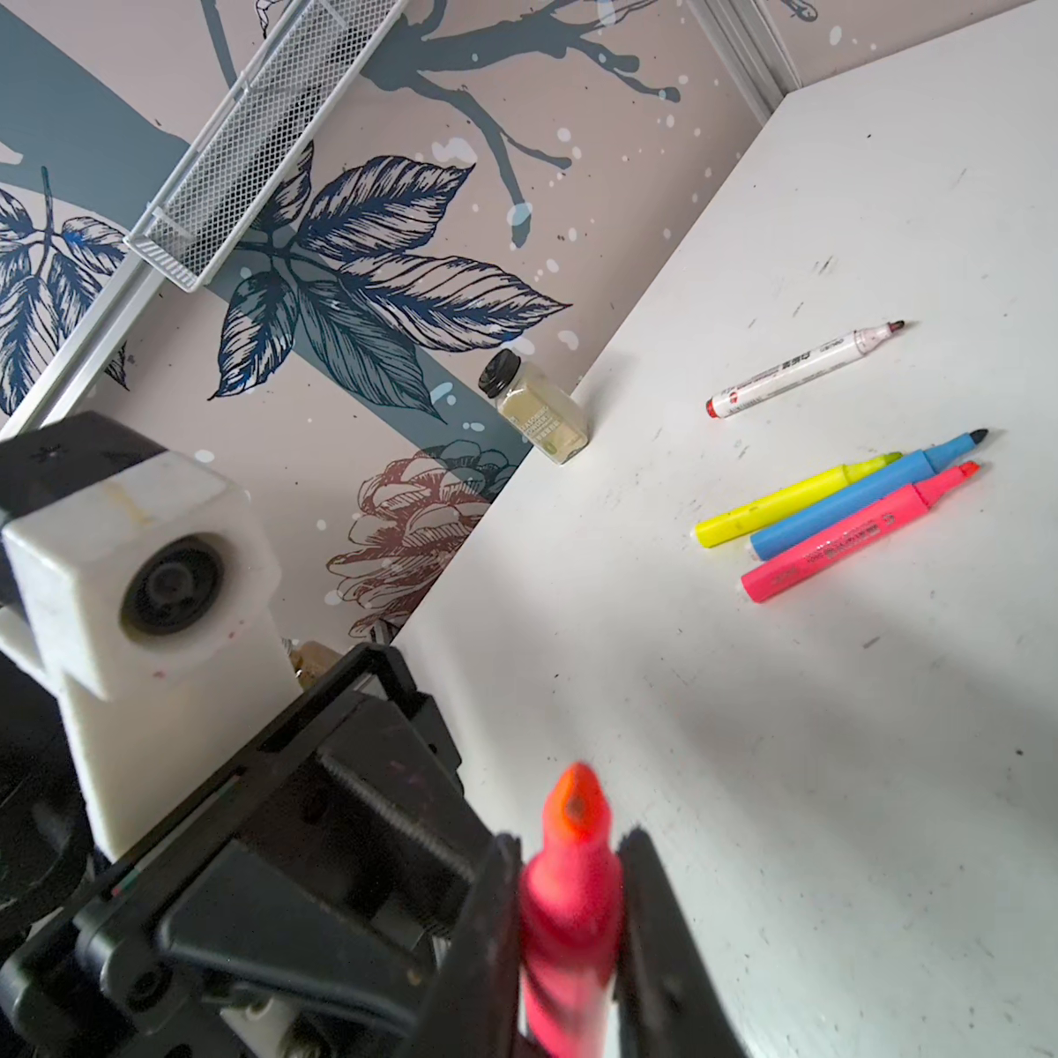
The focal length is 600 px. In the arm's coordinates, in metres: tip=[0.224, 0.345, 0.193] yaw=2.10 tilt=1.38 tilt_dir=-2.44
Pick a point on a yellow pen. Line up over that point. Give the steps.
Yellow pen: pixel (805, 494)
Going straight down, the gripper lands at: (955, 1043)
Error right in the picture ≈ 0.029 m, ignoring height (the point only appears left of the landing spot because of the viewpoint)
Error up in the picture ≈ 0.215 m
Picture right, in the arm's axes = (cos(yaw), sin(yaw)) = (cos(2.10), sin(2.10)) = (-0.505, 0.863)
Picture up, in the arm's axes = (-sin(yaw), cos(yaw)) = (-0.863, -0.505)
Move = error right × picture right + error up × picture up = 0.029 × (-0.505, 0.863) + 0.215 × (-0.863, -0.505) = (-0.200, -0.084) m
New position = tip + move = (0.224, 0.345) + (-0.200, -0.084) = (0.024, 0.261) m
Distance to move = √((-0.200)² + (-0.084)²) = 0.217 m
Lined up before moving (within 0.02 m)? 0.217 ≥ 0.02, so no
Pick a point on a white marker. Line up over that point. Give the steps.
White marker: pixel (858, 343)
Going straight down, the gripper lands at: (955, 1043)
Error right in the picture ≈ 0.093 m, ignoring height (the point only appears left of the landing spot because of the viewpoint)
Error up in the picture ≈ 0.291 m
Picture right, in the arm's axes = (cos(yaw), sin(yaw)) = (cos(2.10), sin(2.10)) = (-0.505, 0.863)
Picture up, in the arm's axes = (-sin(yaw), cos(yaw)) = (-0.863, -0.505)
Move = error right × picture right + error up × picture up = 0.093 × (-0.505, 0.863) + 0.291 × (-0.863, -0.505) = (-0.298, -0.067) m
New position = tip + move = (0.224, 0.345) + (-0.298, -0.067) = (-0.074, 0.278) m
Distance to move = √((-0.298)² + (-0.067)²) = 0.305 m
Lined up before moving (within 0.02 m)? 0.305 ≥ 0.02, so no
